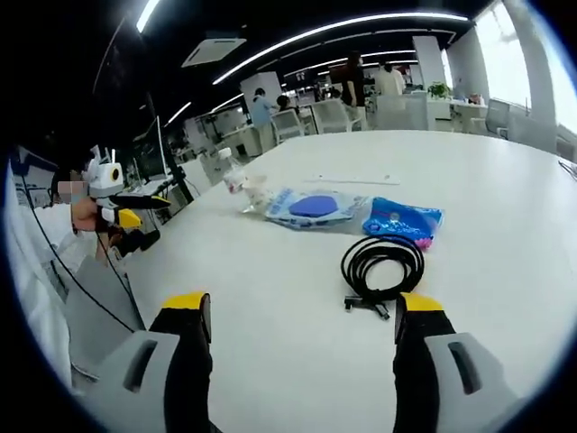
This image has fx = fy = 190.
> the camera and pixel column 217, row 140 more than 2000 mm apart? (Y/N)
Y
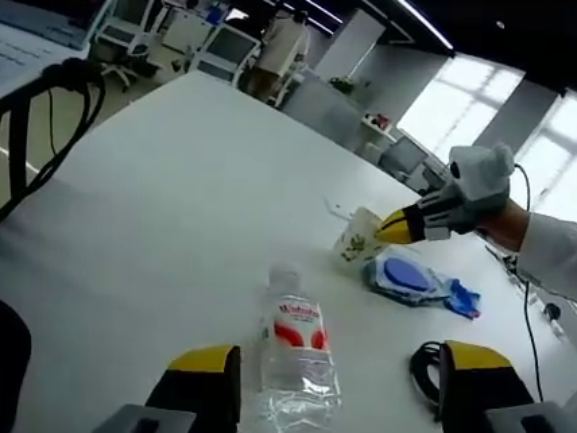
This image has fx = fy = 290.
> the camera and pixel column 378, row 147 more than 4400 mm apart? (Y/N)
N
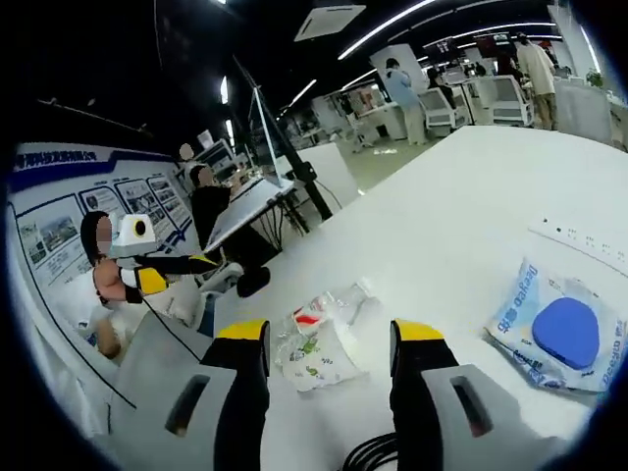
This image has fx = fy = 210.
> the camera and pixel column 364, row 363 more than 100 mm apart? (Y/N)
Y
